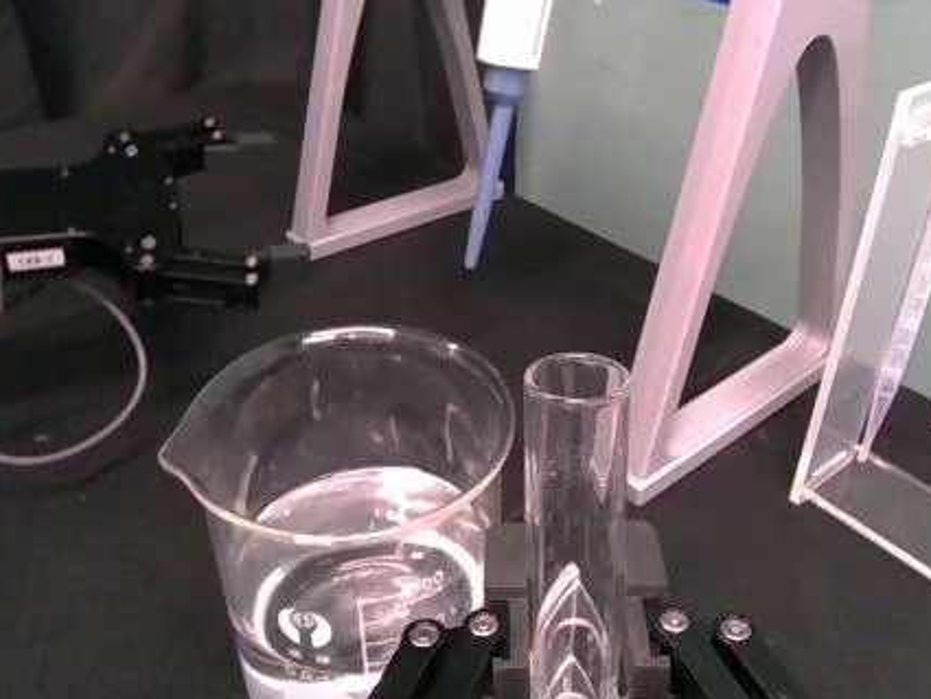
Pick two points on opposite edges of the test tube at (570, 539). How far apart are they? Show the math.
Actual size ≈ 1.5 cm
Opposite edges: (531, 539), (621, 539)
Size in pixels = 621 - 531 = 90 px
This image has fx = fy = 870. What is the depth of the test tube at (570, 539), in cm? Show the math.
Distance from the camera = focal length × actual size / size in pixels = 870 × 1.5 / 90 = 14.5 cm
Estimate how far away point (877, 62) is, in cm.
71.0
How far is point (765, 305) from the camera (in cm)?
88.9
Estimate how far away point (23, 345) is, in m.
0.47
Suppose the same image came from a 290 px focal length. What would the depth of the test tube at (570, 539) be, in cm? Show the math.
Distance from the camera = focal length × actual size / size in pixels = 290 × 1.5 / 90 = 4.8 cm
